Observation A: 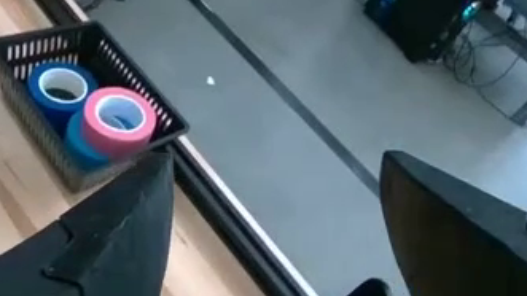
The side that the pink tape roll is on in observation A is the left.
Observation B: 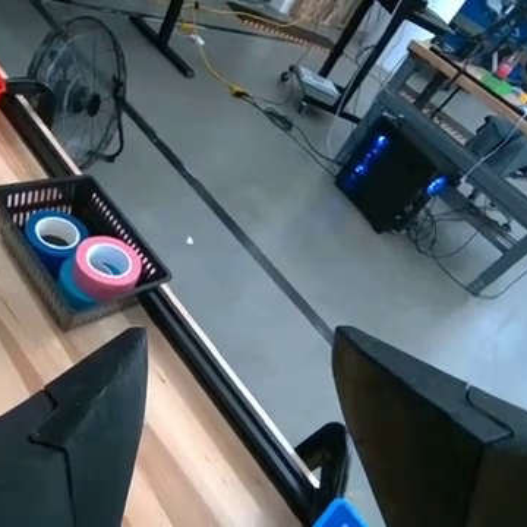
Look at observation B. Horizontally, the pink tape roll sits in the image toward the left.
